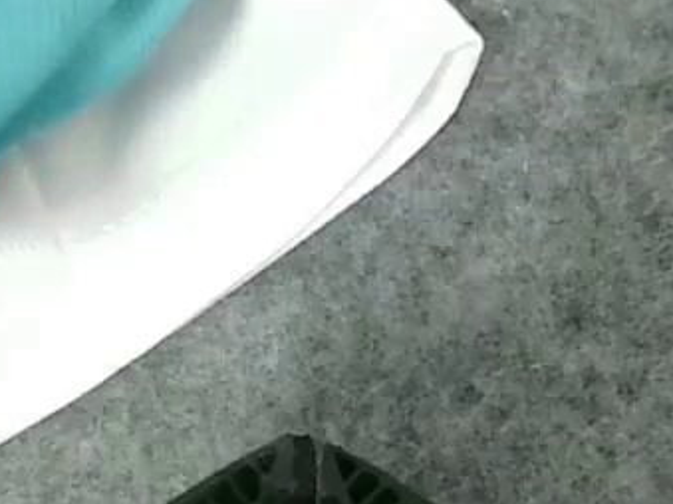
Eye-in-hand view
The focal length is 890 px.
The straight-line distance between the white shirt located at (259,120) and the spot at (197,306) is 0.032 m.
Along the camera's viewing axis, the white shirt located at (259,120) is 0.146 m out.
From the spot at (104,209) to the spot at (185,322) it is 0.023 m.
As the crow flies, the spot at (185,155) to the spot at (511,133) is 0.052 m.
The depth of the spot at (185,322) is 0.141 m.
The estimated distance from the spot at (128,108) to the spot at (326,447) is 0.064 m.
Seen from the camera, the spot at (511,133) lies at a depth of 0.143 m.
